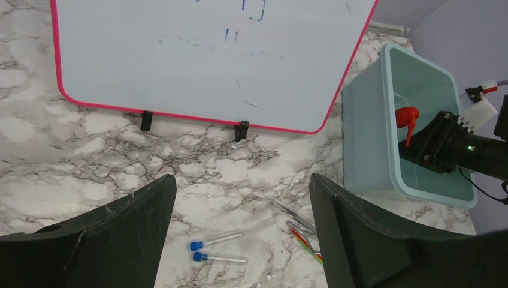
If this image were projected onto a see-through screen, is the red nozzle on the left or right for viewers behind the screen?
Left.

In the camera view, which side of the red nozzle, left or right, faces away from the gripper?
Right.

